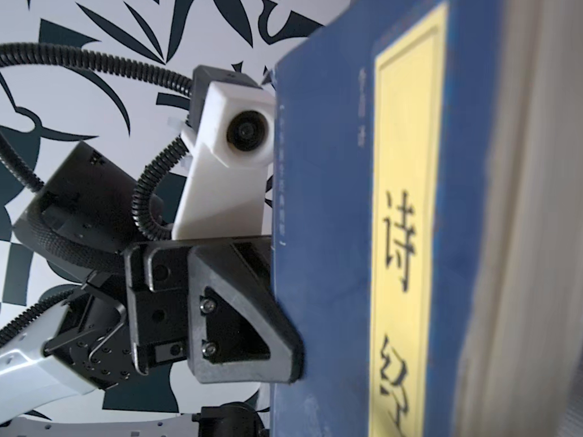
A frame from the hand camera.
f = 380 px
> Is pixel (231,208) in front of pixel (158,123), as seen from the camera?
Yes.
> Is pixel (96,264) in front of pixel (462,69), as seen from the camera?
No.
> Is pixel (356,192) in front of pixel (113,100), as seen from the camera?
Yes.
> Determine the distance from pixel (113,100) to pixel (356,192). In m, please.
0.70 m.
> Along the viewing direction, how far away is pixel (166,291) (m)?
0.19 m.
> How far are pixel (231,208) and pixel (166,291) from each other (m)?
0.05 m.
